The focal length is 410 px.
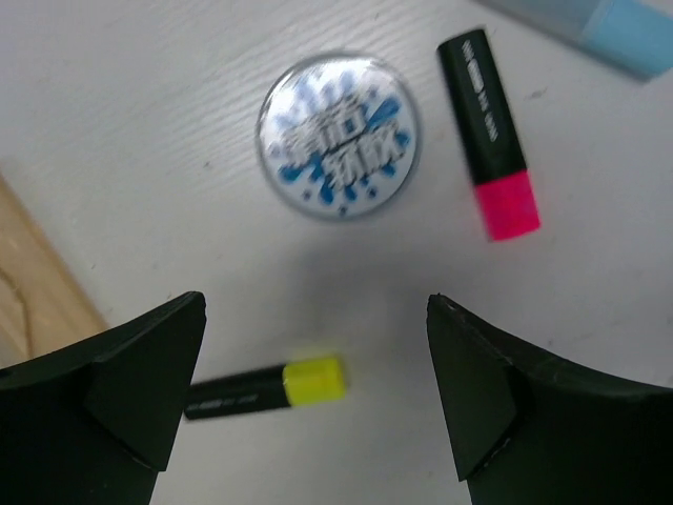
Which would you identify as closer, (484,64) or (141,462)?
(141,462)

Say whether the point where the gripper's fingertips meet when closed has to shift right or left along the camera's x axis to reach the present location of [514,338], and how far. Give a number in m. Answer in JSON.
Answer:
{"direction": "right", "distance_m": 0.051}

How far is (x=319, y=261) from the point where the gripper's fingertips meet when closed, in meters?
0.093

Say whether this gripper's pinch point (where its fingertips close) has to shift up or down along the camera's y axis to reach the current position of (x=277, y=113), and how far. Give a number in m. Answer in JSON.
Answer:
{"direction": "up", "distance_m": 0.071}

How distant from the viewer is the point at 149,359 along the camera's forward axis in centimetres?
10.7

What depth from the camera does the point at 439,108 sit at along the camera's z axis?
216mm

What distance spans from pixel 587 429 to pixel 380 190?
11.8 cm

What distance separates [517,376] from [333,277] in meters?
0.169

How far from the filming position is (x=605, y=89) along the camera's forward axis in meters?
0.208

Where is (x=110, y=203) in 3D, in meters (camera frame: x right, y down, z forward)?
(-0.128, -0.031, 0.242)

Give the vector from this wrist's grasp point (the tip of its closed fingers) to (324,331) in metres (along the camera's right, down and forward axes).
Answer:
(0.003, 0.029, 0.103)

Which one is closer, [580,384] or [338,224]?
[580,384]

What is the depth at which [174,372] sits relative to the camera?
123 millimetres

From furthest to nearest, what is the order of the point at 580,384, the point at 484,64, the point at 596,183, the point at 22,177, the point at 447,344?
1. the point at 22,177
2. the point at 596,183
3. the point at 484,64
4. the point at 447,344
5. the point at 580,384

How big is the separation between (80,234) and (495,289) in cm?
24.9

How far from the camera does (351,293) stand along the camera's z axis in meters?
0.245

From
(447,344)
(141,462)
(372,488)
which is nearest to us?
(141,462)

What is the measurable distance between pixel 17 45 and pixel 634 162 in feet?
1.106

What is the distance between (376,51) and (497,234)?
0.374 ft

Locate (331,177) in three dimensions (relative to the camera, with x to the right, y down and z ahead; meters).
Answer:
(0.001, -0.031, 0.162)

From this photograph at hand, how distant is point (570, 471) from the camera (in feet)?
0.206

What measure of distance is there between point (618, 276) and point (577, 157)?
72mm

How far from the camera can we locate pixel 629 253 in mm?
227

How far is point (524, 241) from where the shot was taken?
0.230m

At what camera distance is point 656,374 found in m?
0.243

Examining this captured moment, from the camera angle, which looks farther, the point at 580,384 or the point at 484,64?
the point at 484,64

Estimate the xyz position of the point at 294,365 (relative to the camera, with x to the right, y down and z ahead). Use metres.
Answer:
(-0.020, 0.066, 0.250)
